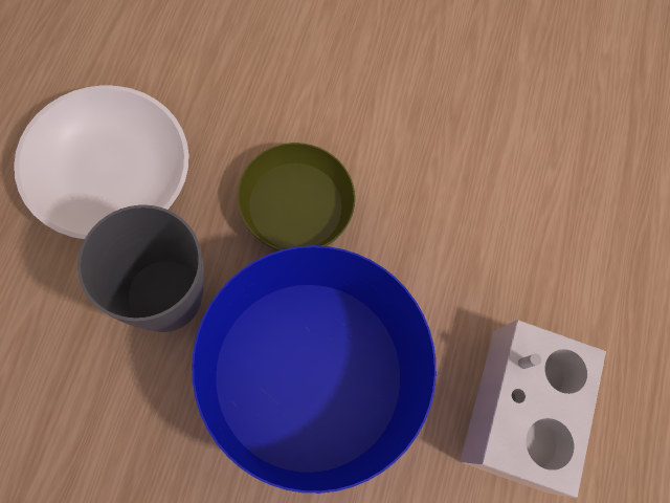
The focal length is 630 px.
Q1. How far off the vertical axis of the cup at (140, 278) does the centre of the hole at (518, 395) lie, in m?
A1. 0.223 m

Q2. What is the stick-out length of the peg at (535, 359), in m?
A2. 0.018 m

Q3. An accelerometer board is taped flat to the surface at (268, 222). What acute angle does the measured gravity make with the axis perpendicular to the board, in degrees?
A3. 0 deg

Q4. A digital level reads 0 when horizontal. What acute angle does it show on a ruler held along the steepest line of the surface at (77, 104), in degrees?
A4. 54 deg

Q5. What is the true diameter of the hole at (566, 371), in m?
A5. 0.026 m

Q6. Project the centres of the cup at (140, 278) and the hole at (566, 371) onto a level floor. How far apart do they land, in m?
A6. 0.249 m

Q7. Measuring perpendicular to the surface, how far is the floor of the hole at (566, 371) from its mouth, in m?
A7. 0.032 m

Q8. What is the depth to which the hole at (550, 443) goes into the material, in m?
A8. 0.024 m

